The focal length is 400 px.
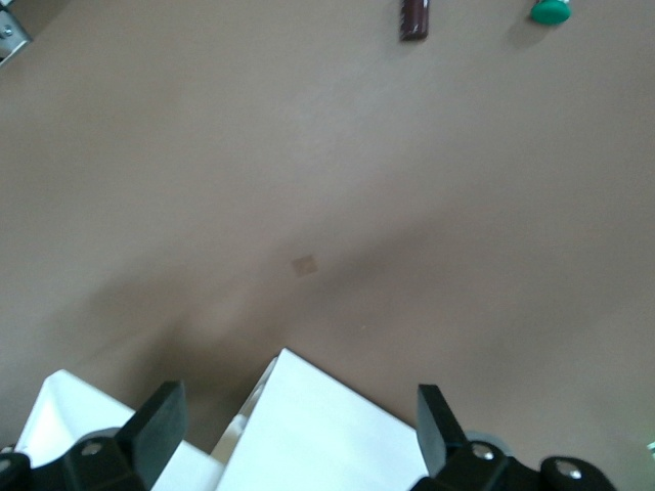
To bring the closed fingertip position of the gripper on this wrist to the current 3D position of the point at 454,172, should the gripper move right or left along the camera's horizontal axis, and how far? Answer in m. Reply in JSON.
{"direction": "right", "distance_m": 0.160}

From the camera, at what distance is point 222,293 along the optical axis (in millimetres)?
536

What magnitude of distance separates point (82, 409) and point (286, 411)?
0.638 feet

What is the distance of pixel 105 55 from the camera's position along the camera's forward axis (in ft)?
1.55

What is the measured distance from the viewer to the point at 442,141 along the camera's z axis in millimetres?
467

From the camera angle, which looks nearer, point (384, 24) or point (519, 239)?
point (384, 24)

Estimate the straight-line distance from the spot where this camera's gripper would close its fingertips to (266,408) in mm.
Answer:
285

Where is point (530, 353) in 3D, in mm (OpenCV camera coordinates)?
(267, 142, 524)

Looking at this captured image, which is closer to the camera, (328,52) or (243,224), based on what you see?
(328,52)

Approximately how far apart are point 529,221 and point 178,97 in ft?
1.49

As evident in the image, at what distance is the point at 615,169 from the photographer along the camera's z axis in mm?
459

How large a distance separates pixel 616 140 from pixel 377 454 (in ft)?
1.50

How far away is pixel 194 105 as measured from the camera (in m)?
0.48

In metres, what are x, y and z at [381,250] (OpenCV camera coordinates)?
(0.065, 0.004, 0.505)

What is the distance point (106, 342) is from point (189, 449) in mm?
304

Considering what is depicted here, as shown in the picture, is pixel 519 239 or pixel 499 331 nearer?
pixel 519 239

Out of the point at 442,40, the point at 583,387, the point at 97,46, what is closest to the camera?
the point at 442,40

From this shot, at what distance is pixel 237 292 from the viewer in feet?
1.75

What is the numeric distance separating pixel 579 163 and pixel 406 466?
41.6 centimetres

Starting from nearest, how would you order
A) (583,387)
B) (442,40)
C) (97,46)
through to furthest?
(442,40), (97,46), (583,387)

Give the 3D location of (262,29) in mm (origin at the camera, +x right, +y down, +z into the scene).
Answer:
(-78, -250, 451)

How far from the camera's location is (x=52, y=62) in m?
0.48

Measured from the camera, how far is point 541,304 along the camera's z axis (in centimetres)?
50.6

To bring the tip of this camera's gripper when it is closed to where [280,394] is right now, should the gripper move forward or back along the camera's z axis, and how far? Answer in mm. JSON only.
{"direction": "forward", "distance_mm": 290}

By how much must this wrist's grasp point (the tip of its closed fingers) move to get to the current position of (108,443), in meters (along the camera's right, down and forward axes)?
(-0.052, -0.004, -0.053)

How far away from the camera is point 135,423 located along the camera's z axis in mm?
117

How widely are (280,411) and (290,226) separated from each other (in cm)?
21.9
